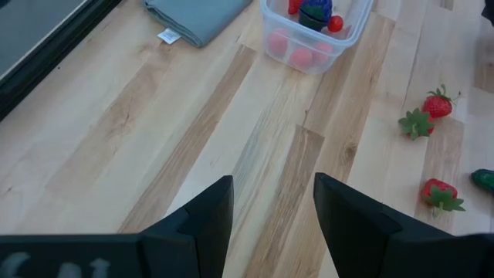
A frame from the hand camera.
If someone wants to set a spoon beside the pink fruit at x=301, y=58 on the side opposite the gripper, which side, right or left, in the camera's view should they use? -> right
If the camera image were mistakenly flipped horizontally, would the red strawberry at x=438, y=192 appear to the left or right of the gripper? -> left
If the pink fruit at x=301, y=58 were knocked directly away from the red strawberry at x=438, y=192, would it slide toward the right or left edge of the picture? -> left
